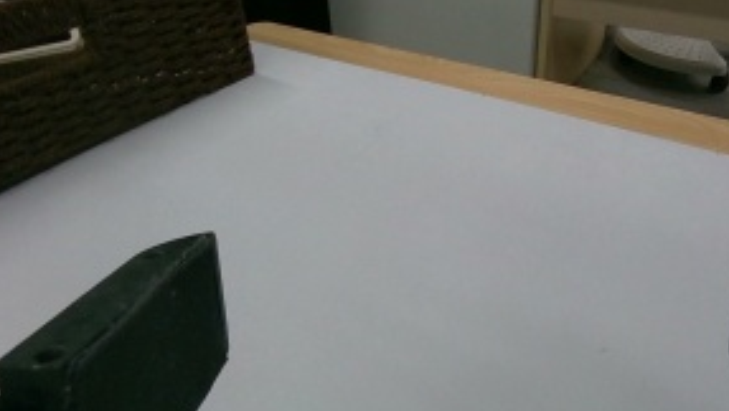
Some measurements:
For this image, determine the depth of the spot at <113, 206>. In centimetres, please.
Looks like 41.2 centimetres.
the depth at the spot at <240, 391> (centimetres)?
26.9 centimetres from the camera.
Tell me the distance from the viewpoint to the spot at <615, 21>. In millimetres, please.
1354 millimetres.
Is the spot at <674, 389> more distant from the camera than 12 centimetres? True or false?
true
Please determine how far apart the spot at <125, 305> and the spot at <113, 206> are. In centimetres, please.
It comes to 36.9 centimetres.
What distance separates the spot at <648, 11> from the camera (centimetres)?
Roughly 128.8 centimetres from the viewpoint.
